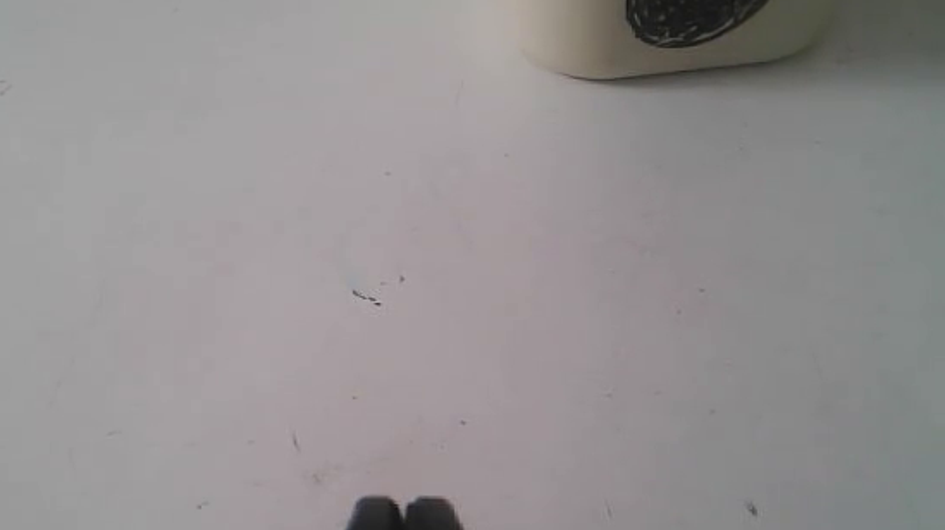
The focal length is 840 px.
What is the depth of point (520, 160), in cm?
40.8
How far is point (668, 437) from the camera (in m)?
0.287
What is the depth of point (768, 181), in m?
0.386
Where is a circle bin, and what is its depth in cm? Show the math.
Pixel: (670, 11)
Opposite edges: (517, 18), (830, 18)
Apparent span = 830 - 517 = 313 px
Real span ≈ 16.3 cm
Distance = focal length * real span / apparent span = 840 * 16.3 / 313 = 43.7 cm
